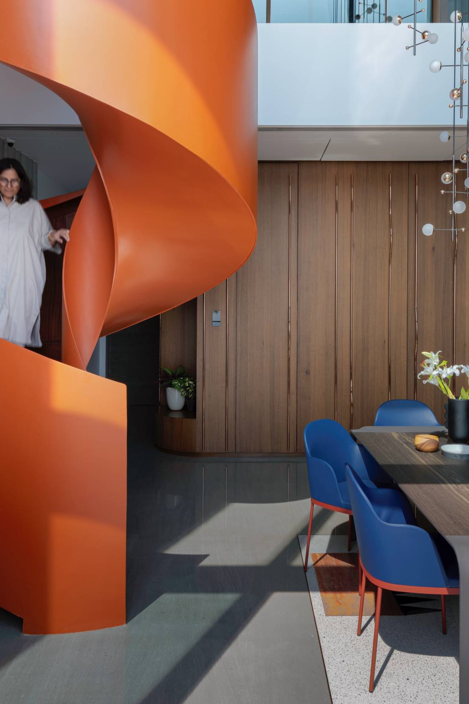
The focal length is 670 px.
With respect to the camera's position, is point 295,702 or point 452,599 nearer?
point 295,702

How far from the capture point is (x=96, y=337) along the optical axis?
381 cm

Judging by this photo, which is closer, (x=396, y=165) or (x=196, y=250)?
(x=196, y=250)

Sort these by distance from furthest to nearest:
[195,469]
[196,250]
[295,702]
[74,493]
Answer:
[195,469], [196,250], [74,493], [295,702]

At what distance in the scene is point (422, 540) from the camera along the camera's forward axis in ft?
8.05

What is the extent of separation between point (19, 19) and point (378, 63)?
121 inches

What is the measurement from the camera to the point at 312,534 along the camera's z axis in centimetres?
435

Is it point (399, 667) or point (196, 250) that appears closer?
point (399, 667)

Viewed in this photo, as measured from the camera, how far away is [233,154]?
11.3ft

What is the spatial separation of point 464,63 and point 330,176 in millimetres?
1990

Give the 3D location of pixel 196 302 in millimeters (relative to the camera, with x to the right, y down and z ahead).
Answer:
(-399, -511, 6922)

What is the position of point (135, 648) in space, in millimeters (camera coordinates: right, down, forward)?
(-425, 1281, 2912)

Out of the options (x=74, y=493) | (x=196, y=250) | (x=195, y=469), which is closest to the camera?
(x=74, y=493)

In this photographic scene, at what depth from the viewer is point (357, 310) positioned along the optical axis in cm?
655

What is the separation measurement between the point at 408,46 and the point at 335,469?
314cm

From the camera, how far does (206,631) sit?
121 inches

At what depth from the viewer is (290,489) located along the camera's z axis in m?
5.45

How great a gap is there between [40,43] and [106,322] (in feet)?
5.95

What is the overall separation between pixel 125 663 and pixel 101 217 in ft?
7.40

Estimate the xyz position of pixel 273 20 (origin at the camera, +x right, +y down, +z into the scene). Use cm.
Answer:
(30, -253, 504)

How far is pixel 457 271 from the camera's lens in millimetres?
6505

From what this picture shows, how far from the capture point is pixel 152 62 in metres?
2.98

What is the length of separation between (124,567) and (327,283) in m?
4.12
